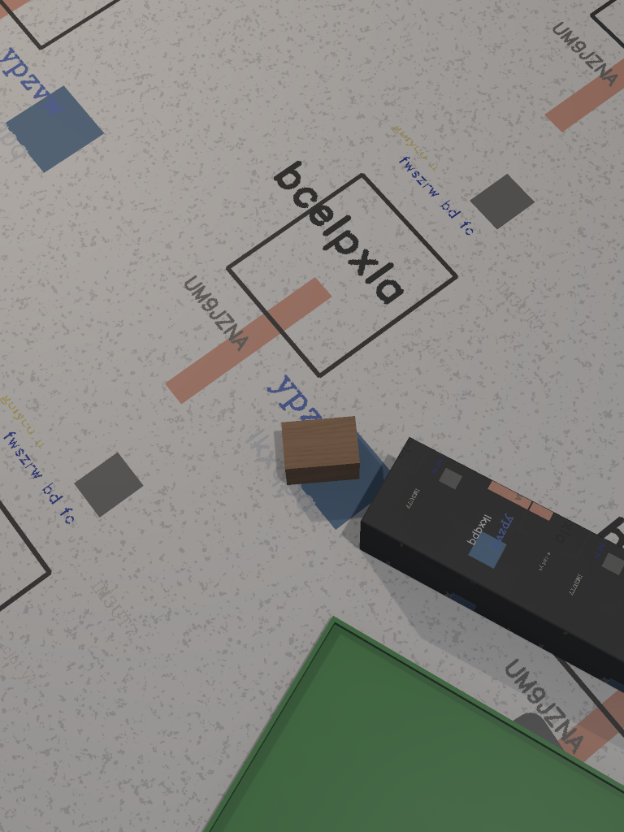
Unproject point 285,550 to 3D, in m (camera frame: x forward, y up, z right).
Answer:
(0.906, -0.091, -0.018)

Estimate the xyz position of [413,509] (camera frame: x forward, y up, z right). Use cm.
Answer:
(84.3, -5.9, 6.4)

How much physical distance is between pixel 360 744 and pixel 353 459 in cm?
18.5

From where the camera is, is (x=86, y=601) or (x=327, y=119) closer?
(x=86, y=601)

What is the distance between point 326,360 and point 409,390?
0.063 m

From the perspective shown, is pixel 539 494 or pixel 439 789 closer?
pixel 439 789

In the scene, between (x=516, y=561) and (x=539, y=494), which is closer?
(x=516, y=561)

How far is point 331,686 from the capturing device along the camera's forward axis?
86.9 centimetres

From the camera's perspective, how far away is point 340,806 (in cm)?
84.2

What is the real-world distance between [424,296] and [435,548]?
0.219 m

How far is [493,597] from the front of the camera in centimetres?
83.3

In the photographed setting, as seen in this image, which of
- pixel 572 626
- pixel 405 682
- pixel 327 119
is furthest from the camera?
pixel 327 119

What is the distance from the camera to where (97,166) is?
1.017m

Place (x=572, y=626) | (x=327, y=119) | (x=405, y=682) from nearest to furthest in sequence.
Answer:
(x=572, y=626) < (x=405, y=682) < (x=327, y=119)

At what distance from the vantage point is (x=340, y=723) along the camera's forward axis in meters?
0.861

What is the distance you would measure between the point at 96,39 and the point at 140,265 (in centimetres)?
20.5

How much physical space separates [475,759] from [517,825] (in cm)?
4.7

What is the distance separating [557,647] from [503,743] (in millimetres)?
70

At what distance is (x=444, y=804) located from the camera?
841mm

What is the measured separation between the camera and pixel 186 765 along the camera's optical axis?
857 mm

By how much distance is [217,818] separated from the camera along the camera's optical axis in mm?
837

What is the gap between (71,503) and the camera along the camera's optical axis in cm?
92.2

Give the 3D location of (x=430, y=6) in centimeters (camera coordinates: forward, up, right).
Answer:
(106.3, 32.6, 9.4)
